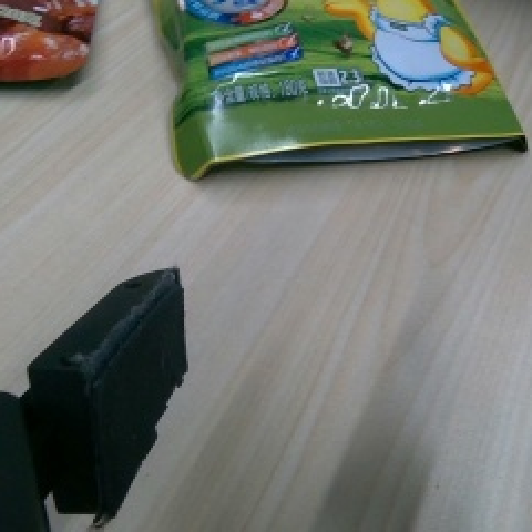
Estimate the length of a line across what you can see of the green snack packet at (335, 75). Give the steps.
Physical size ≈ 12.4 cm
Edge pixels: (181, 89), (488, 62)
Size in the image = √((488 − 181)² + (89 − 62)²) = 308 px
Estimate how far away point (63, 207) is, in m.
0.149
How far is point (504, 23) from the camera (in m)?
0.248
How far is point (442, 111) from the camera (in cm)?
18.1
